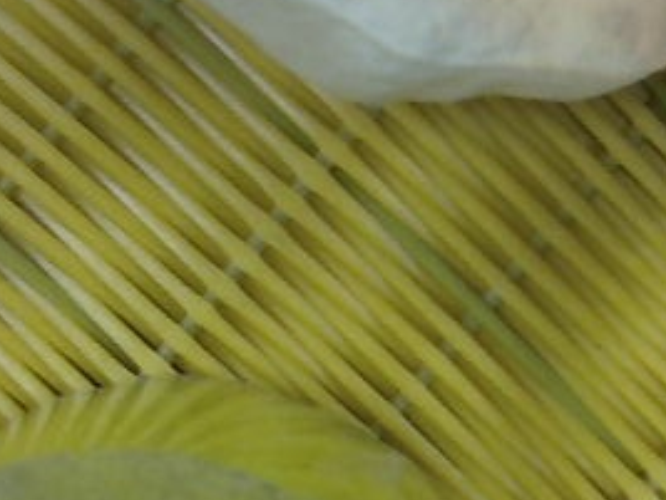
Operator: Please estimate how far the surface at (523, 232) lies from the surface at (115, 297). Report lengths in centimeters.
Robot: ~6.6 centimetres
Operator: Please estimate how far the surface at (523, 230) lies from the surface at (316, 75). Report lengths in centimeters.
Robot: ~4.9 centimetres
Operator: Please estimate how far the surface at (214, 461) lies from the surface at (75, 70). Report lengths in centimeters.
Robot: ~7.4 centimetres
Operator: Checking: how far is the surface at (575, 130) from my camera right now? Report lengths in centimeters.
Robot: ~18.3 centimetres
